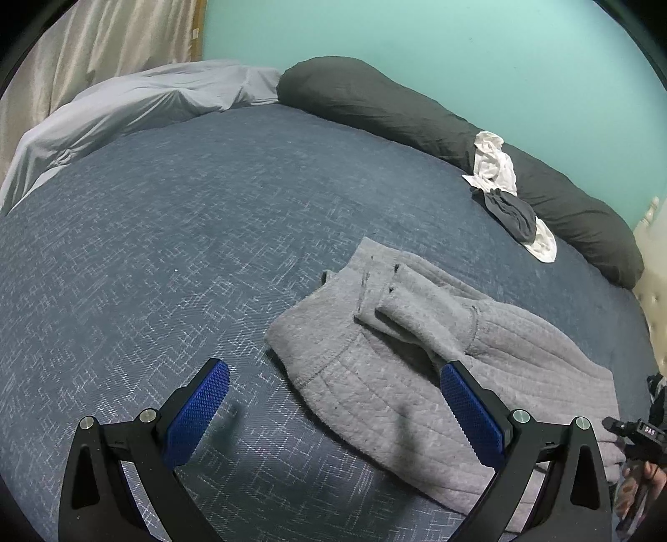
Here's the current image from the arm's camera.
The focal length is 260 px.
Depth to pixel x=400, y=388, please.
about 5.9 in
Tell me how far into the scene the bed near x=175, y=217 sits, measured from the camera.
about 10.1 in
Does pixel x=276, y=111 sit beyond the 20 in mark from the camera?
yes
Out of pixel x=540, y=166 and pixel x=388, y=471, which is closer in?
pixel x=388, y=471
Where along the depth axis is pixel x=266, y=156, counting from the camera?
about 17.0 in
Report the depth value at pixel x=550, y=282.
about 16.7 in
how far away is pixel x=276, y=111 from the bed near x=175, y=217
about 26.8 in
